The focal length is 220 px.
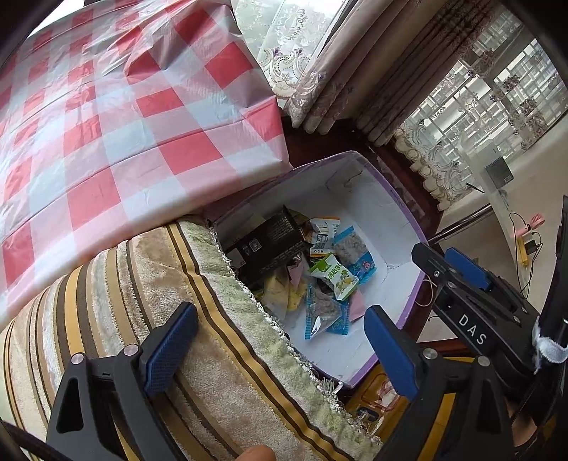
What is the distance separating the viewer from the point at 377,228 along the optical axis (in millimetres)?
415

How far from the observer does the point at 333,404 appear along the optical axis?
0.351 feet

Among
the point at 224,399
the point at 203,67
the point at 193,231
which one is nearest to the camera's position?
the point at 224,399

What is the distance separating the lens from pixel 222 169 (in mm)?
203

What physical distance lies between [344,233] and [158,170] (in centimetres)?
31.4

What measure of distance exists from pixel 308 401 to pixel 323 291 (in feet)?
0.83

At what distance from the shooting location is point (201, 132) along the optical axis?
0.21m

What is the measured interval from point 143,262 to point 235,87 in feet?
0.81

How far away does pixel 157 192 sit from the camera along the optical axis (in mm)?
169

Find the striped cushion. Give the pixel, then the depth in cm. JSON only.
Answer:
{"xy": [213, 354], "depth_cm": 9.8}

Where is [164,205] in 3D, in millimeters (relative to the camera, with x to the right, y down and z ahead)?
(-100, -34, 167)

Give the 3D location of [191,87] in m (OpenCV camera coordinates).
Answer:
(-0.123, -0.220, 0.227)

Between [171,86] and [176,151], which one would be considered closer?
[176,151]

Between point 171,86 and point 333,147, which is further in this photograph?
point 333,147

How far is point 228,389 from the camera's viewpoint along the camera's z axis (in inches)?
3.45

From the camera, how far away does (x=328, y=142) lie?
1.34 m

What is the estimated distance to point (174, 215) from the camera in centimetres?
17.4

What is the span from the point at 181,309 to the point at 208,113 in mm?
237
